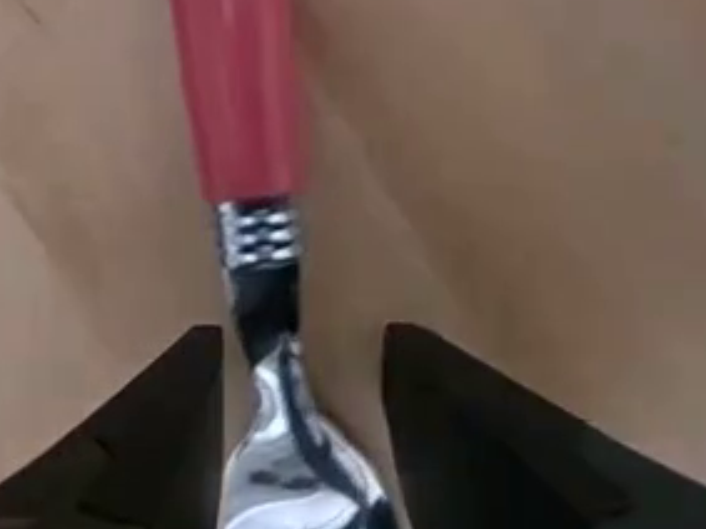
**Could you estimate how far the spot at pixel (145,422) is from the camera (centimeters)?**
Roughly 7.4 centimeters from the viewpoint.

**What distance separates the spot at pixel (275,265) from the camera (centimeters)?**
The camera is 9.9 centimeters from the spot at pixel (275,265).

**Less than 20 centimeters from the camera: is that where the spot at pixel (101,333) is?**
yes

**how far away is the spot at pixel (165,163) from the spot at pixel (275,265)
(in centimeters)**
Roughly 1.9 centimeters.

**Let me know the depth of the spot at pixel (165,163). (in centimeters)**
Depth: 10.0 centimeters.

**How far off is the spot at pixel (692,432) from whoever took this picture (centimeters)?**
It's roughly 10.4 centimeters from the lens.

